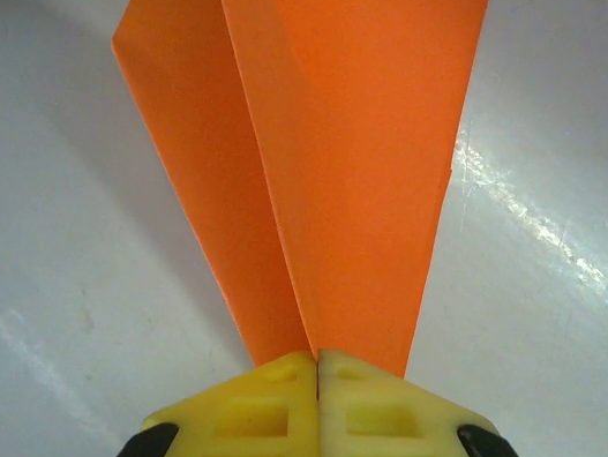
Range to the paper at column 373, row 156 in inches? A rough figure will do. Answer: 5 inches
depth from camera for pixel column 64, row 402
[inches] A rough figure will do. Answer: 4 inches
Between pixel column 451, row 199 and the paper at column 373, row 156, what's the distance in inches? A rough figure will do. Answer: 1 inch
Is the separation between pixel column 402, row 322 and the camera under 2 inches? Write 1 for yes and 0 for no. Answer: 0
